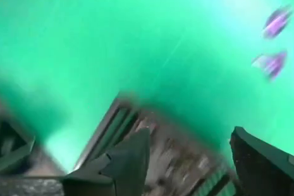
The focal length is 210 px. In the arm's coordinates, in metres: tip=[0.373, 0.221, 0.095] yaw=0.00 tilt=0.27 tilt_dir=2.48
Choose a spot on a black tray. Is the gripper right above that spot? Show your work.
Black tray: at (164, 160)
Where the gripper would land: (202, 106)
Offset right in the image ≈ -0.034 m
Offset up in the image ≈ -0.054 m
Image right, in the arm's axes = (cos(yaw), sin(yaw)) = (cos(0.00), sin(0.00)) = (1.000, 0.000)
Image up, in the arm's axes = (-sin(yaw), cos(yaw)) = (0.000, 1.000)
Move = offset right × image right + offset up × image up = -0.034 × (1.000, 0.000) + (-0.054) × (0.000, 1.000) = (-0.034, -0.054) m
New position = tip + move = (0.373, 0.221) + (-0.034, -0.054) = (0.339, 0.167) m
Distance to move = √((-0.034)² + (-0.054)²) = 0.064 m
Lined up (within 0.02 m)? 0.064 ≥ 0.02, so no
